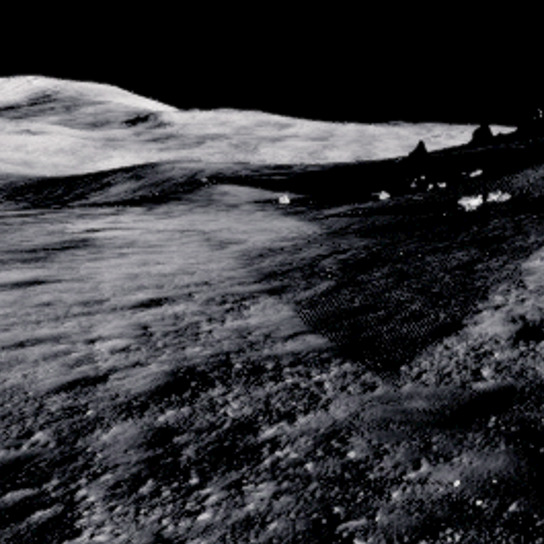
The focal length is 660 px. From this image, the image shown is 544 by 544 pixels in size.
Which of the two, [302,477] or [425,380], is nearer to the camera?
[302,477]

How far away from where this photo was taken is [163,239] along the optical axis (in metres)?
18.7

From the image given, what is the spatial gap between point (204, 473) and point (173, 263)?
34.3 ft

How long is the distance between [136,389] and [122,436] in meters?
1.31

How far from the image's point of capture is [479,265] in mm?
11377

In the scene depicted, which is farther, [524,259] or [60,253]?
[60,253]

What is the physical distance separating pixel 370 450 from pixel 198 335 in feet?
15.0

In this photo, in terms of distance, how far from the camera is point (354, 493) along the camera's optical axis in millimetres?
4007

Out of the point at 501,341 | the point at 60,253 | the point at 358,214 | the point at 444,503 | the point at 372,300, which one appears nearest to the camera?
the point at 444,503

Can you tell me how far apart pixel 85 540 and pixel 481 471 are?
2.50 meters

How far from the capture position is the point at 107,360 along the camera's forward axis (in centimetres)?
796

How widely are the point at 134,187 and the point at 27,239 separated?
186 feet

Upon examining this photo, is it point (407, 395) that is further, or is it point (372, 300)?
point (372, 300)

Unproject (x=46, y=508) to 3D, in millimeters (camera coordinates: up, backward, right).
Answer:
(-1521, -4286, -1416)

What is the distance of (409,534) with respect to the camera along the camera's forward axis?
341cm

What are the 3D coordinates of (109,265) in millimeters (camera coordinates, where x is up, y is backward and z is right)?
(-27, -14442, -3154)

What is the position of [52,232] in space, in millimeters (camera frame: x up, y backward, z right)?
(778, -19146, -5545)

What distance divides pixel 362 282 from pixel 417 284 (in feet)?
4.07

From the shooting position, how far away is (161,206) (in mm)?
29203

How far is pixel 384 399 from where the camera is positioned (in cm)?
587

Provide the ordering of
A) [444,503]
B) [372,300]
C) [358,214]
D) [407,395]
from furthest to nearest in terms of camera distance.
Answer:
[358,214], [372,300], [407,395], [444,503]

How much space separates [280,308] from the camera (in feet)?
34.2

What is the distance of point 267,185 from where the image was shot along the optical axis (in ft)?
161
